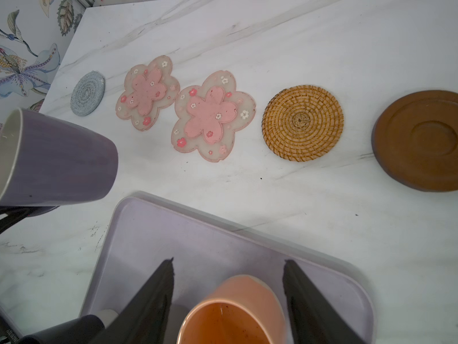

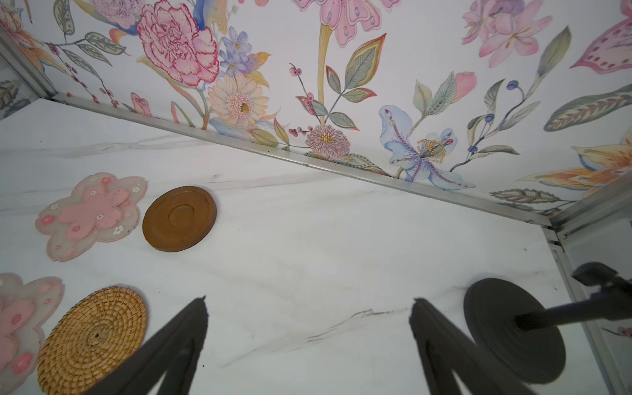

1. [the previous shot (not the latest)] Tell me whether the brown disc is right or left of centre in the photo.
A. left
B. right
B
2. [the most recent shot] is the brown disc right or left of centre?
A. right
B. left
B
